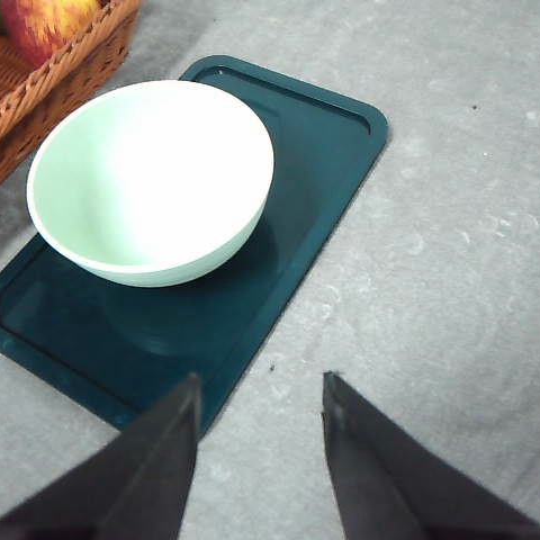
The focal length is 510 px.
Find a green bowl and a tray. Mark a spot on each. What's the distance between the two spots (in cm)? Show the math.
Green bowl: pixel (151, 181), depth ≈ 32.6 cm
Tray: pixel (317, 169), depth ≈ 34.2 cm
Offset across the image ≈ 10.9 cm
Depth offset = 34.2 − 32.6 = 1.6 cm
Distance = √(offset across the image² + depth offset²) = √(10.9² + 1.6²) = 11.0 cm
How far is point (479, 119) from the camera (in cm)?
35.7
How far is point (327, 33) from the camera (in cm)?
41.2
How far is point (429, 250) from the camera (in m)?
0.310
